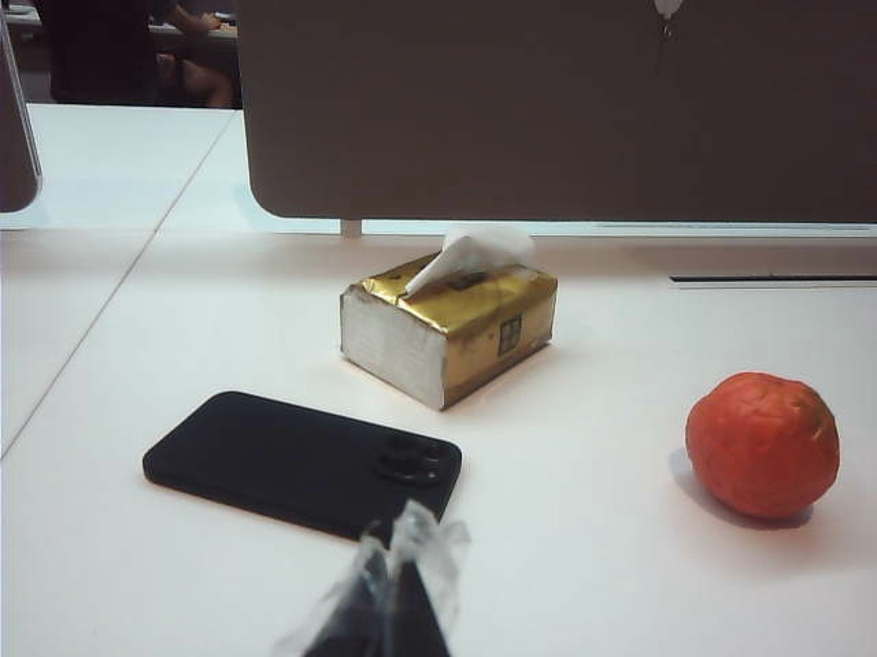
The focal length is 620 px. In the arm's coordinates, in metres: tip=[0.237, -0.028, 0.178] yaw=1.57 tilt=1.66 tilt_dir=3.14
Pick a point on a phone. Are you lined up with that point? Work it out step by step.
Phone: at (321, 471)
Spot straight below the gripper: below the image
Gap right in the image ≈ -0.057 m
Gap up in the image ≈ 0.203 m
Image right, in the arm's axes = (cos(yaw), sin(yaw)) = (cos(1.57), sin(1.57)) = (0.001, 1.000)
Image up, in the arm's axes = (-sin(yaw), cos(yaw)) = (-1.000, 0.001)
Move = gap right × image right + gap up × image up = -0.057 × (0.001, 1.000) + 0.203 × (-1.000, 0.001) = (-0.203, -0.057) m
Goal = tip + move = (0.237, -0.028) + (-0.203, -0.057) = (0.034, -0.085) m
Distance to move = √((-0.203)² + (-0.057)²) = 0.211 m
Lined up (within 0.02 m)? 0.211 ≥ 0.02, so no
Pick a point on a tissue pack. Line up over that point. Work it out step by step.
Tissue pack: at (436, 341)
Spot straight below the gripper: below the image
Gap right in the image ≈ 0.002 m
Gap up in the image ≈ 0.279 m
Image right, in the arm's axes = (cos(yaw), sin(yaw)) = (cos(1.57), sin(1.57)) = (0.001, 1.000)
Image up, in the arm's axes = (-sin(yaw), cos(yaw)) = (-1.000, 0.001)
Move = gap right × image right + gap up × image up = 0.002 × (0.001, 1.000) + 0.279 × (-1.000, 0.001) = (-0.279, 0.002) m
Goal = tip + move = (0.237, -0.028) + (-0.279, 0.002) = (-0.042, -0.026) m
Distance to move = √((-0.279)² + 0.002²) = 0.279 m
Lined up to begin with (within 0.02 m)? 0.279 ≥ 0.02, so no
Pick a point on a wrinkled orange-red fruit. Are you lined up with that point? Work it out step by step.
Wrinkled orange-red fruit: at (762, 445)
Spot straight below the gripper: below the image
Gap right in the image ≈ 0.165 m
Gap up in the image ≈ 0.188 m
Image right, in the arm's axes = (cos(yaw), sin(yaw)) = (cos(1.57), sin(1.57)) = (0.001, 1.000)
Image up, in the arm's axes = (-sin(yaw), cos(yaw)) = (-1.000, 0.001)
Move = gap right × image right + gap up × image up = 0.165 × (0.001, 1.000) + 0.188 × (-1.000, 0.001) = (-0.188, 0.165) m
Goal = tip + move = (0.237, -0.028) + (-0.188, 0.165) = (0.049, 0.137) m
Distance to move = √((-0.188)² + 0.165²) = 0.250 m
Lined up (within 0.02 m)? 0.250 ≥ 0.02, so no
